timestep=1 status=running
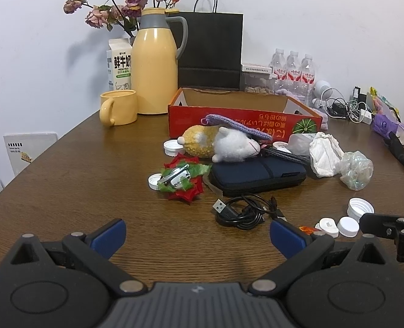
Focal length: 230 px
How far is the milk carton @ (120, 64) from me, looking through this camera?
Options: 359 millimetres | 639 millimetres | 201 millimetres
639 millimetres
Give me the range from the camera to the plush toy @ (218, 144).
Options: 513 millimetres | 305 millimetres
305 millimetres
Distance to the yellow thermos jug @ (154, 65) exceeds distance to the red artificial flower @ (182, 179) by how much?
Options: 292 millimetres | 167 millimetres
292 millimetres
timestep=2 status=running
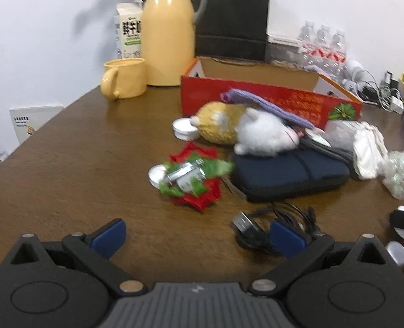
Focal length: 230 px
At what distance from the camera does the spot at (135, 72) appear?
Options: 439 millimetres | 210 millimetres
439 millimetres
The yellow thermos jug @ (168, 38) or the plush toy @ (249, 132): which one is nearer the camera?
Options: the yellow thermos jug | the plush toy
the plush toy
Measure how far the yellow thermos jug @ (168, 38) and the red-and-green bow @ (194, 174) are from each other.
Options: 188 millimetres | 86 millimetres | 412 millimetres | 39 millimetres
412 millimetres
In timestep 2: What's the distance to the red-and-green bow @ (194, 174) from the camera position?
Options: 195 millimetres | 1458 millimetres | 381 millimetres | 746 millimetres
195 millimetres
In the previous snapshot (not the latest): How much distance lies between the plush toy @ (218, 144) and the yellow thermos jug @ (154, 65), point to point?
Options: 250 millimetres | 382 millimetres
382 millimetres
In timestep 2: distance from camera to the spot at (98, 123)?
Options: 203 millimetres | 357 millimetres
357 millimetres
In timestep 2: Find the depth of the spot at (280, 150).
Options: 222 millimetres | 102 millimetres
222 millimetres
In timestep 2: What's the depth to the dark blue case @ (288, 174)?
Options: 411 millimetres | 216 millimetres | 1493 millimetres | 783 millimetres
216 millimetres
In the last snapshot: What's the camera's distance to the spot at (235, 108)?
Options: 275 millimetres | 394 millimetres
275 millimetres
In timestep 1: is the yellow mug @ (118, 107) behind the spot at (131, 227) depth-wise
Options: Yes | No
Yes
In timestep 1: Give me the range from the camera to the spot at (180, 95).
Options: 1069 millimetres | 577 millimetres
577 millimetres
